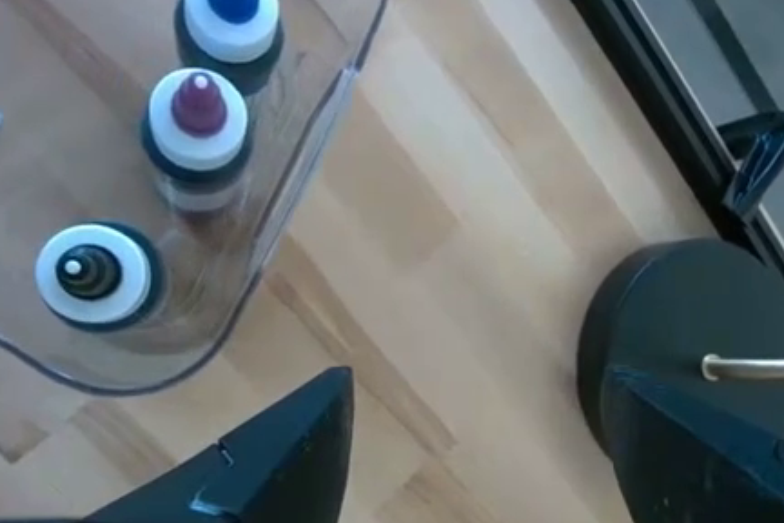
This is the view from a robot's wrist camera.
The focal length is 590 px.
### I need to line up with the blue-tipped bottle at [227, 17]. How far sideways (cm)?
Centering the tool tip on the blue-tipped bottle at [227, 17] calls for a sideways translation of 7.4 cm left.

### depth from camera for the dark bottle at [195, 126]
In cm, please.
The dark bottle at [195, 126] lies at roughly 17.1 cm from the camera.

### How far does the hand need to go straight ahead to be even with the blue-tipped bottle at [227, 17] (cm)?
Depth-wise, along the approach, the blue-tipped bottle at [227, 17] lies in front of the fingers by 9.9 cm.

### Tell me the horizontal and vertical moves to align the end effector with the dark bottle at [195, 126]. In cm, please.
The horizontal and vertical correction to target the dark bottle at [195, 126] is 8.1 cm left and 4.3 cm up.

